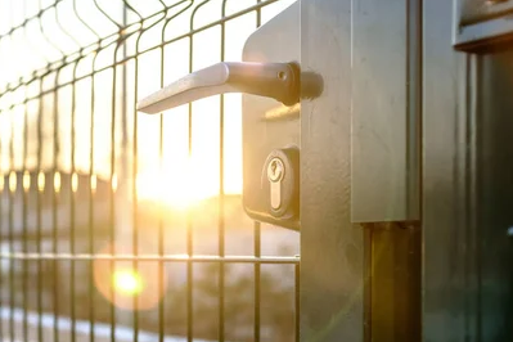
depth reading for the gate latch seen at 259,113 - 32.8 in.
depth reading for the lock cylinder - 31.5 in.
depth reading for the gate handle seen at 229,82 - 29.9 in.
depth reading for the surface at 359,26 - 28.5 in.
depth reading for the surface at 419,106 - 26.8 in.
depth reading for the surface at 318,35 - 29.9 in.
the surface at 97,68 distance from lens - 41.4 in.
d(the lock cylinder seen at 282,183, the surface at 419,106) - 5.7 in.
